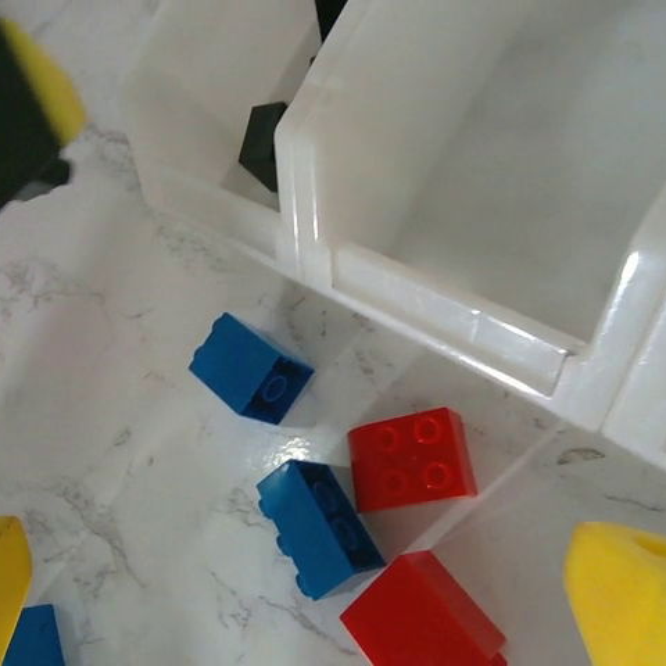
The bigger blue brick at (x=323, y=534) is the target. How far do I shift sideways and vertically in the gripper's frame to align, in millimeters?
right: 9, down: 73
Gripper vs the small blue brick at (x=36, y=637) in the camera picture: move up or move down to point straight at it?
down
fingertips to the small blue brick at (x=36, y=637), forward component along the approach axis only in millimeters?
115
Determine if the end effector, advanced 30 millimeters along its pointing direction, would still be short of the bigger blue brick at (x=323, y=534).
yep
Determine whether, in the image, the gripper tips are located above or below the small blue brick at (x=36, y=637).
above
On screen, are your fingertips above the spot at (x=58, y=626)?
yep
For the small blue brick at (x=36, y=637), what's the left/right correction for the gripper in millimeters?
left: 133
